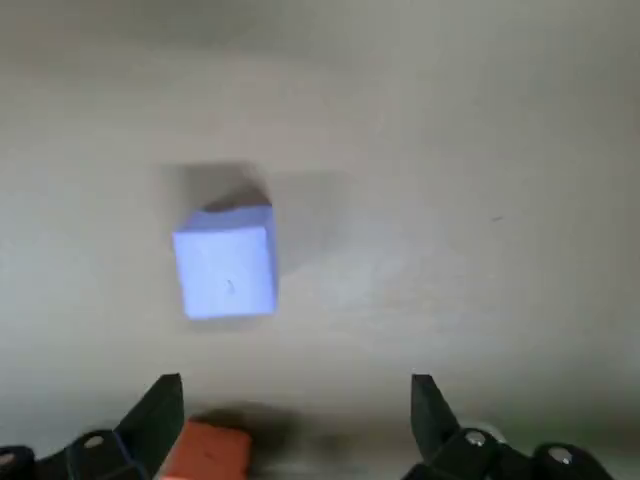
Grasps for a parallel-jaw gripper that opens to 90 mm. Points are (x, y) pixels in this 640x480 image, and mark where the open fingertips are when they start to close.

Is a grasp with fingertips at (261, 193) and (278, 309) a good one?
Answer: Yes

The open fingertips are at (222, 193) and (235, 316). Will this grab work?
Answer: Yes

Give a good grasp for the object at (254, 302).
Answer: [[174, 262], [290, 252]]

